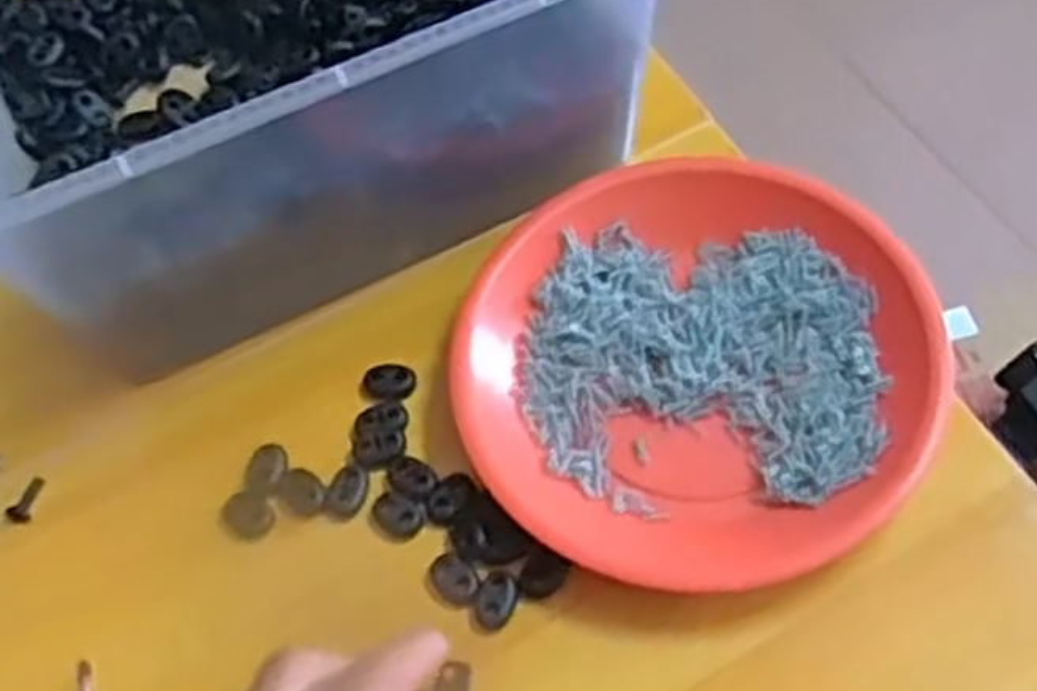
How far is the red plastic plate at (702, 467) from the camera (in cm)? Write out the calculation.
Edge pixels: (448, 377), (956, 377)
True size ~ 20.6 cm
Size in pixels = 956 - 448 = 508 px
Focal length ~ 1220 px
Depth = focal length * true size / size in pixels = 1220 * 20.6 / 508 = 49.5 cm
